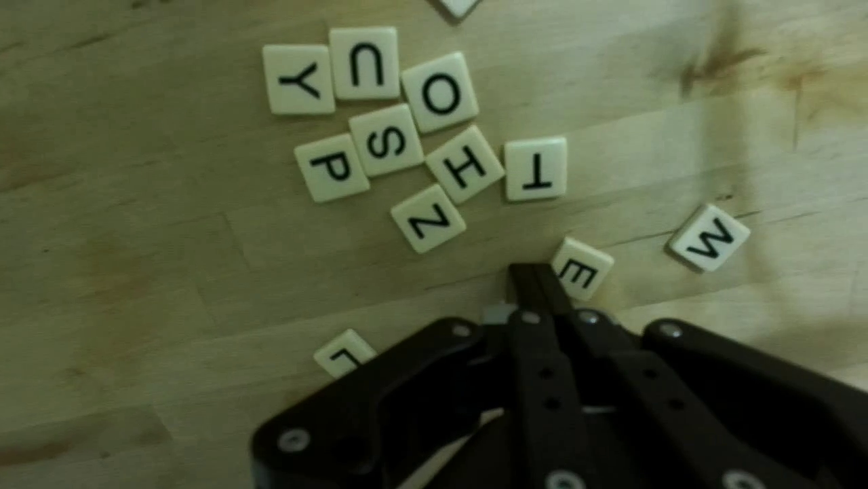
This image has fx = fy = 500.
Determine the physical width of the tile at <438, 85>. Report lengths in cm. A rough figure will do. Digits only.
2
